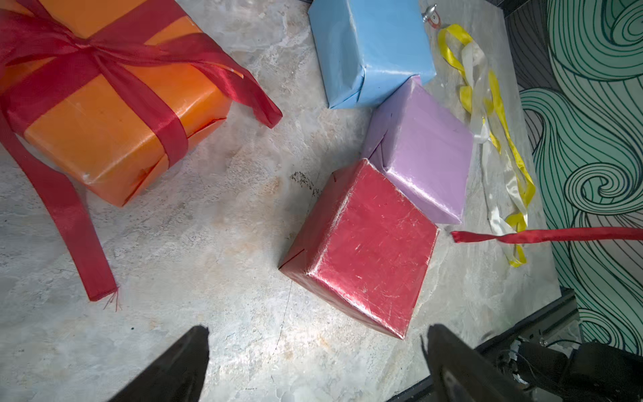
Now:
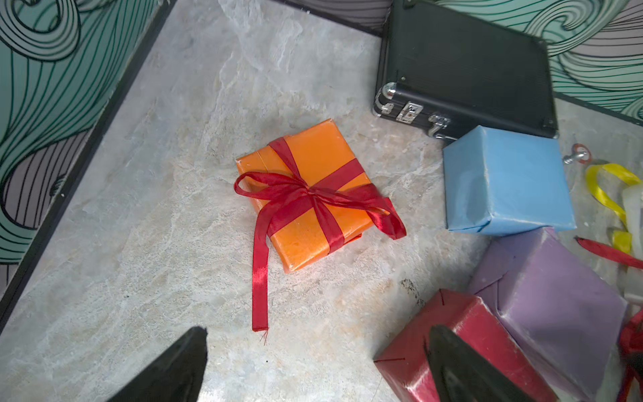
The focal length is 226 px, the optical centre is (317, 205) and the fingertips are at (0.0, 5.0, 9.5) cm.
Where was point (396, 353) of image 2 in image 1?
[296, 248]
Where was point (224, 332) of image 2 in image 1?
[34, 324]
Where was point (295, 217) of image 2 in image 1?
[66, 94]
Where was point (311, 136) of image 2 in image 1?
out of view
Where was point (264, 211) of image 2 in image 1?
out of view
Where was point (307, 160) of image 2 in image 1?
out of view
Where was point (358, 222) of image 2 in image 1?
[194, 91]
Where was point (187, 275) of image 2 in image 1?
out of view
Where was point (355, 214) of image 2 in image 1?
[185, 79]
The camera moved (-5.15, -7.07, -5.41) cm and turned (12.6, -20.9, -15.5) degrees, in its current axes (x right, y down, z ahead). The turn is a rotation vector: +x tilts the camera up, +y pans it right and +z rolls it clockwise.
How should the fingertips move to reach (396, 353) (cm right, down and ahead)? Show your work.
Same point in image 1: (296, 248)
Lens distortion: small, but non-square pixels can throw off triangulation
Depth ≈ 27.4 cm
Right of the camera ≈ 9.7 cm
Down from the camera ≈ 16.8 cm
Offset = (right, down, depth) - fingertips = (9.7, 16.8, 27.4) - (0.0, 5.0, 9.5) = (9.7, 11.8, 17.9) cm
Between the fingers? no
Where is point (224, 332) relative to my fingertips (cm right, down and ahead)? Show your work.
Same point in image 1: (34, 324)
Lens distortion: small
Corrected for the turn = (34, 324) rotated by (-12.6, 20.9, 15.5) degrees = (150, 288)
Parallax in x = 150 - 224 = -74 px
Pixels from centre = 150 - 317 = -167 px
Depth = (focal length * move right - pixels from centre * move ahead) / parallax = (226 * (-5.15) - (-167) * (-5.41)) / (-74) = (-1163.9 - 903.47) / (-74) = -2067.37 / (-74) = 27.9 cm
Right of the camera ≈ -11.5 cm
Down from the camera ≈ 14.7 cm
Offset = (right, down, depth) - fingertips = (-11.5, 14.7, 27.9) - (0.0, 5.0, 9.5) = (-11.5, 9.7, 18.4) cm
Between the fingers? no
